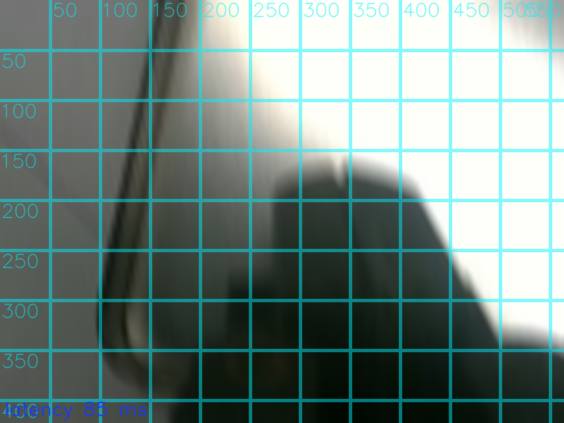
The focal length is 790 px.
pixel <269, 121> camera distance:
0.125 m
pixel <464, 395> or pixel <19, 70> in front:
pixel <464, 395>
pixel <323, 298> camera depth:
0.077 m
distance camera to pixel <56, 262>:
0.125 m
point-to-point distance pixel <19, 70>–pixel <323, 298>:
0.078 m
